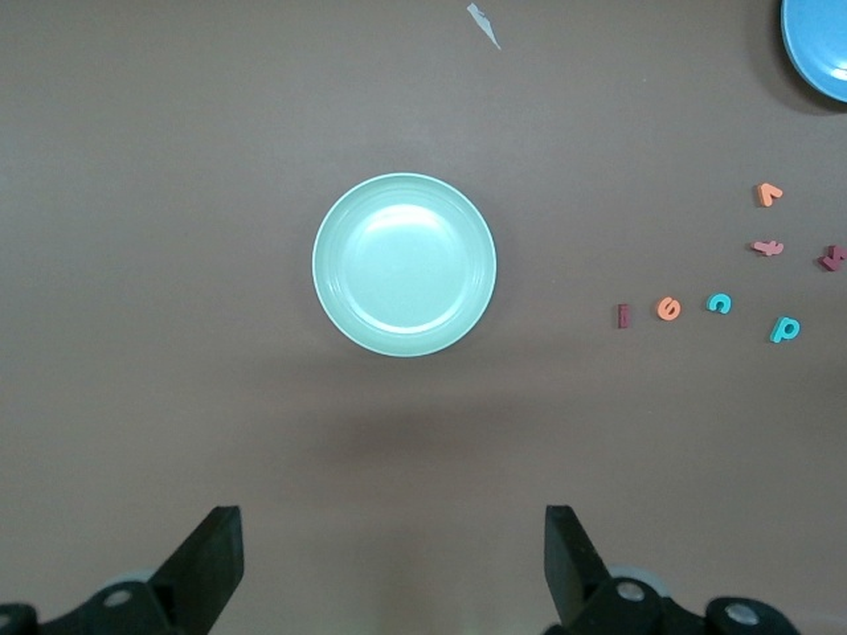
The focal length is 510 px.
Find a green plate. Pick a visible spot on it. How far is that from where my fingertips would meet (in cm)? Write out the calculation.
Where the fingertips would meet: at (395, 517), depth: about 16.4 cm
Green plate: at (404, 261), depth: about 57.1 cm
Ahead = object depth - fingertip depth = 57.1 - 16.4 = 40.7 cm
Right of the fingertips: about -1.6 cm
Down from the fingertips: about -13.1 cm
Straight-line distance = sqrt(ahead^2 + right^2 + down^2) = sqrt(40.7^2 + (-1.6)^2 + (-13.1)^2) = 42.8 cm
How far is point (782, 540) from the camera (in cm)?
63.9
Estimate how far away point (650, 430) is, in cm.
61.2
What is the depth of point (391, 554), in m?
0.633
